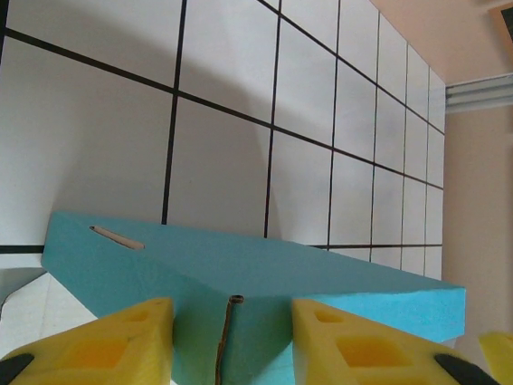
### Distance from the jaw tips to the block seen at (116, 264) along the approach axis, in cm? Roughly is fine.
Approximately 3 cm.

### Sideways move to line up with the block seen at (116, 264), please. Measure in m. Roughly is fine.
Roughly 0.04 m to the left for the block seen at (116, 264).

